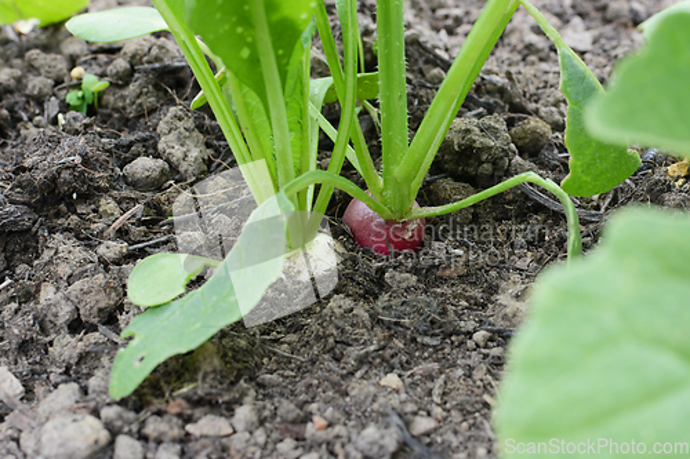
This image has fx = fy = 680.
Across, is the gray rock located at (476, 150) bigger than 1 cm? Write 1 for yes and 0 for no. 1
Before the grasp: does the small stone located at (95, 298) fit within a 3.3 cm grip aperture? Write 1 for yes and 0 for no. 1
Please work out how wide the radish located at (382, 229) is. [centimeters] 2.8 cm
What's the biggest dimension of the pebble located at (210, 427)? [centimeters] Around 1.1 cm long.
